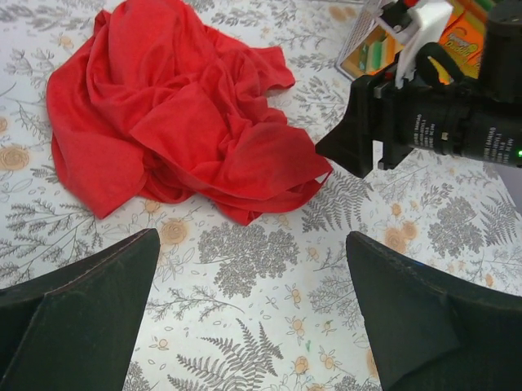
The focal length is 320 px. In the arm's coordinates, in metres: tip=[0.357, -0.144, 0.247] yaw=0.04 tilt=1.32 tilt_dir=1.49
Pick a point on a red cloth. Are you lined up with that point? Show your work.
Red cloth: pixel (161, 117)
Where the gripper would land if it went straight down: (167, 293)
Error right in the picture ≈ -0.035 m
Error up in the picture ≈ 0.167 m
Picture right, in the arm's axes = (cos(yaw), sin(yaw)) = (cos(0.04), sin(0.04)) = (0.999, 0.040)
Picture up, in the arm's axes = (-sin(yaw), cos(yaw)) = (-0.040, 0.999)
Move = error right * picture right + error up * picture up = -0.035 * (0.999, 0.040) + 0.167 * (-0.040, 0.999) = (-0.042, 0.165) m
Goal = tip + move = (0.357, -0.144) + (-0.042, 0.165) = (0.315, 0.021) m
Length of the move = sqrt((-0.042)^2 + 0.165^2) = 0.170 m
Lined up (within 0.02 m)? 0.170 >= 0.02, so no
